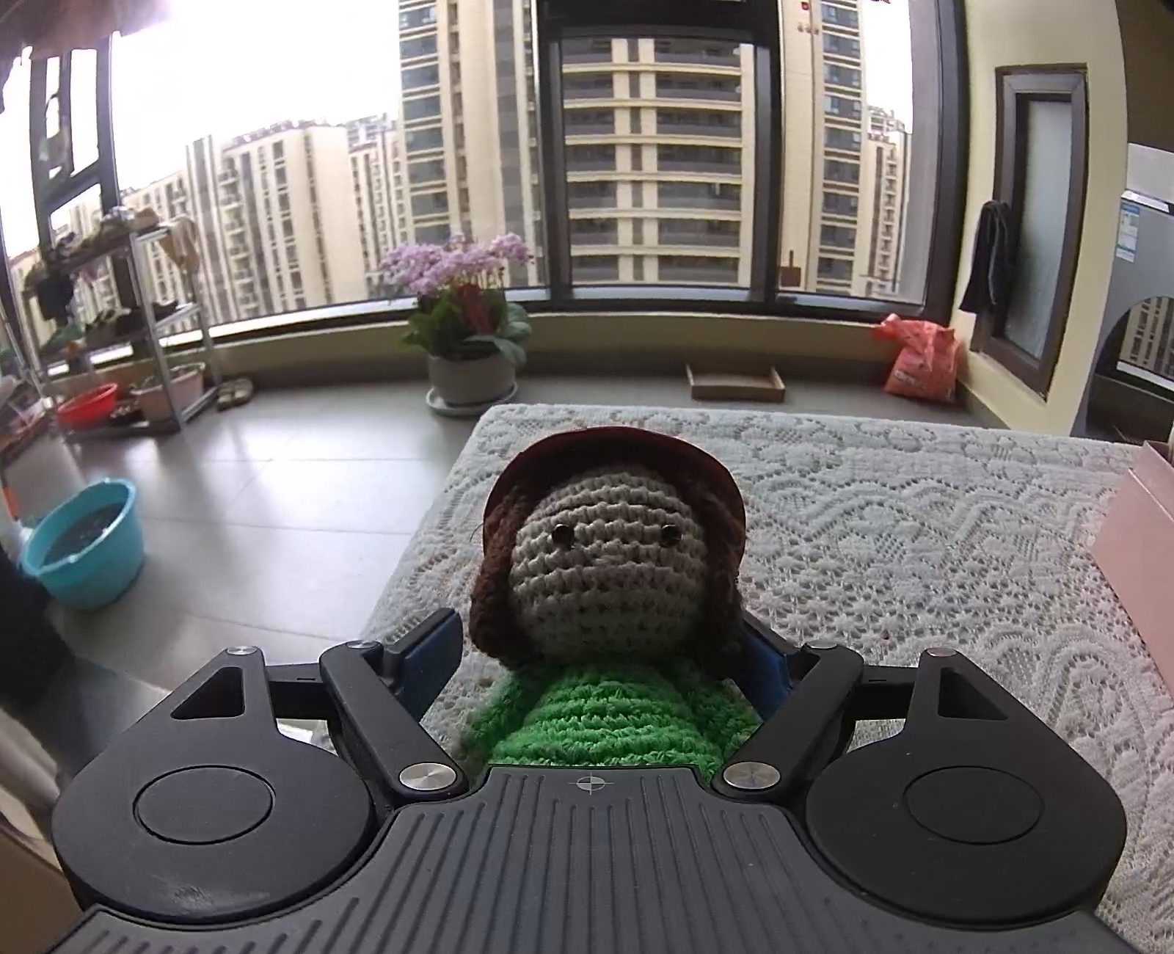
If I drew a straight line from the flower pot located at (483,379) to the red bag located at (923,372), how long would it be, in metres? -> About 1.385 metres
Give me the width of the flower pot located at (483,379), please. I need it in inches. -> About 5.2 inches
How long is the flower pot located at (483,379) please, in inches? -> About 9.7 inches
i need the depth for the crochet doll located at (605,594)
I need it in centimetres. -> About 11.9 centimetres
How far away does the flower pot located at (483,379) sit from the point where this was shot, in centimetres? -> About 150.2 centimetres
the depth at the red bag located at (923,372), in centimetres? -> About 152.9 centimetres
